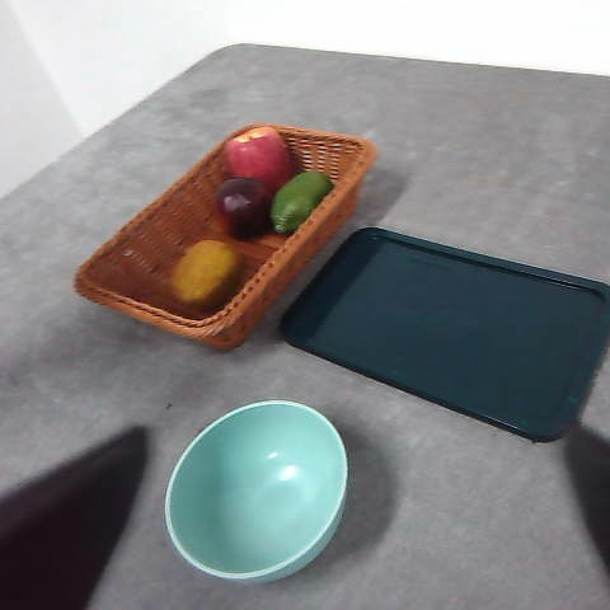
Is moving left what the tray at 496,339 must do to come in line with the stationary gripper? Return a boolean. True
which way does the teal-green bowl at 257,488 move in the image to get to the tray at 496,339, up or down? Up
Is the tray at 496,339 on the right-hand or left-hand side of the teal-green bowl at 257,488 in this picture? Right
